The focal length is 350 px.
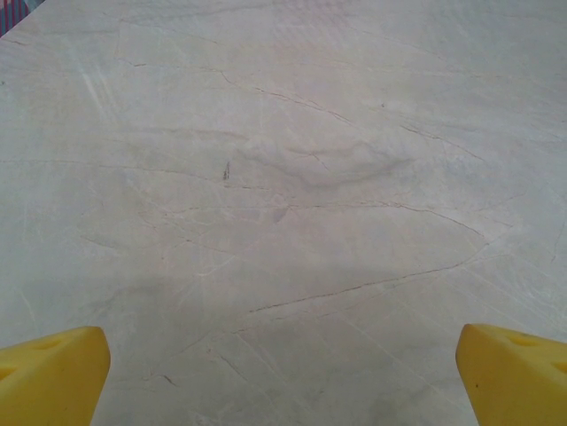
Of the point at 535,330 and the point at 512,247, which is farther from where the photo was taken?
the point at 512,247

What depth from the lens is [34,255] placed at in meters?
0.162

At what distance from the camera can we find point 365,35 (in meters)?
0.286

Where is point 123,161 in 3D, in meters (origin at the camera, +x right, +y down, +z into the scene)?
(-0.089, -0.031, 0.200)

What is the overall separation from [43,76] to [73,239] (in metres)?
0.159

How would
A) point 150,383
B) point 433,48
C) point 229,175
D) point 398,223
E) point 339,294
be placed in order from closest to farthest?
1. point 150,383
2. point 339,294
3. point 398,223
4. point 229,175
5. point 433,48

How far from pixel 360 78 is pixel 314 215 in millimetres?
128

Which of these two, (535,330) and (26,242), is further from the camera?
(26,242)

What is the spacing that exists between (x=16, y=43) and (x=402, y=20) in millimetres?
325

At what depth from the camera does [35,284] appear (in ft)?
0.502

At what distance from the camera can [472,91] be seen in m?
0.238

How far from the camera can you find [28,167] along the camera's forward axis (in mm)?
197

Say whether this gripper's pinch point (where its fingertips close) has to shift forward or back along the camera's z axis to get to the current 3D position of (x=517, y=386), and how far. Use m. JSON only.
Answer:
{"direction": "back", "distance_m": 0.022}

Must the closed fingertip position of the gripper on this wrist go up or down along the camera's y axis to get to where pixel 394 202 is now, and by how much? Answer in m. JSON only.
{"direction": "up", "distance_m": 0.041}

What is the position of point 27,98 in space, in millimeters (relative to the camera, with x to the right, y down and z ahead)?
(-173, -80, 237)

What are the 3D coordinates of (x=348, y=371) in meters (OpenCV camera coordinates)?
(0.027, 0.059, 0.131)

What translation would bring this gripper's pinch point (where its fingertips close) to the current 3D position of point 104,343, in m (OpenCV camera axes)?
(-0.048, 0.000, 0.000)

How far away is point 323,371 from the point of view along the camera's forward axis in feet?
0.430

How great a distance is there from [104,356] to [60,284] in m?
0.079

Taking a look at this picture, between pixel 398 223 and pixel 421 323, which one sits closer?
pixel 421 323

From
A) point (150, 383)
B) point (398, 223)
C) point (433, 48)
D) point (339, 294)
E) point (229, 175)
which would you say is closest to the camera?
point (150, 383)

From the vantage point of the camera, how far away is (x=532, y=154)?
0.658 ft

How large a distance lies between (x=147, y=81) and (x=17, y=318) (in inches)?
6.86

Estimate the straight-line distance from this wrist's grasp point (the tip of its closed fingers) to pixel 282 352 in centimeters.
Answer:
4.7

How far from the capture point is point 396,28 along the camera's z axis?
29.3 cm

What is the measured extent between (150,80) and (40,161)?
0.309 feet

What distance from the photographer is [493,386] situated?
0.079 meters
